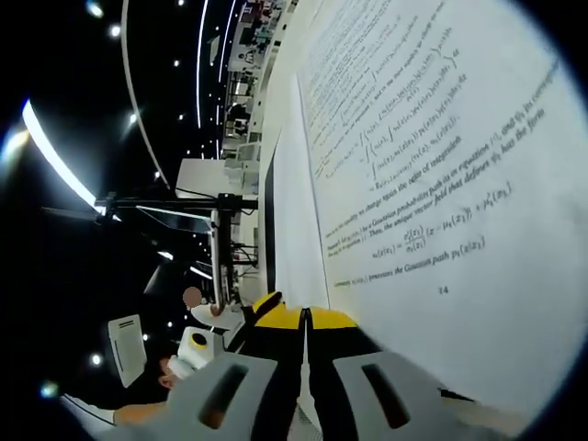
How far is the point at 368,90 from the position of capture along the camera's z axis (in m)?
0.071

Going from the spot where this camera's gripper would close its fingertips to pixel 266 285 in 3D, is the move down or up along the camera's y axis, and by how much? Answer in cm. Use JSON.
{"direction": "down", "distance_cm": 6.5}

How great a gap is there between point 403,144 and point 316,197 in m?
0.082

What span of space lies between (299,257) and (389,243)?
0.113 metres

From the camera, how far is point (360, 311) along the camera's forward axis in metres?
0.081

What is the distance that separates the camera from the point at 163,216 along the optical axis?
1.611 ft

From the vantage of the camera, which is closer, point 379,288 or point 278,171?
point 379,288

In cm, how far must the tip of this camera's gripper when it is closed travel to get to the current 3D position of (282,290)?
12.7

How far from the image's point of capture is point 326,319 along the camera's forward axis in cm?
9.1

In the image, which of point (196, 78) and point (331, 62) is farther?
point (196, 78)

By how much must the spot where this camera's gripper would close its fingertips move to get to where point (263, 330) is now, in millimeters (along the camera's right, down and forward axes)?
(-22, -12, -46)

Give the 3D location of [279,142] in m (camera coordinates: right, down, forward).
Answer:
(-0.038, -0.141, 0.314)

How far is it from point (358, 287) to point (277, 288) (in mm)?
220

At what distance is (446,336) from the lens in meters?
0.034

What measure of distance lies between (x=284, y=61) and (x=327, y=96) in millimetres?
470

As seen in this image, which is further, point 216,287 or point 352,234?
point 216,287

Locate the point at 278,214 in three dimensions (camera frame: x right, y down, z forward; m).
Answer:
(-0.033, -0.015, 0.280)

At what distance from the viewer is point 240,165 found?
353.5 cm

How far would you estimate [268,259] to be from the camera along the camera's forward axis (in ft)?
1.201

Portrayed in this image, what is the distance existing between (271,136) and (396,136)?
43.5cm

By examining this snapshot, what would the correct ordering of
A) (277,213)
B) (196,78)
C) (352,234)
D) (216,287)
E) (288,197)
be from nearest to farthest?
(352,234) < (288,197) < (277,213) < (216,287) < (196,78)

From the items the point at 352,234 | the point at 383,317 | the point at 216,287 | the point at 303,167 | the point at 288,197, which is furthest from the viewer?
the point at 216,287

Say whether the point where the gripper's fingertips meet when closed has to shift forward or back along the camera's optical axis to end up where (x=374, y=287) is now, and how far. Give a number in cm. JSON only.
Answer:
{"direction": "back", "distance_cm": 5.3}

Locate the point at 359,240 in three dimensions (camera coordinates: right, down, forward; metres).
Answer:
(0.026, 0.007, 0.084)

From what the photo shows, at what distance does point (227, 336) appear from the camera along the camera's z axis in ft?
0.821

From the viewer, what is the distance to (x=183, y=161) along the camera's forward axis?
4.096 metres

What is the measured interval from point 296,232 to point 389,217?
4.92 inches
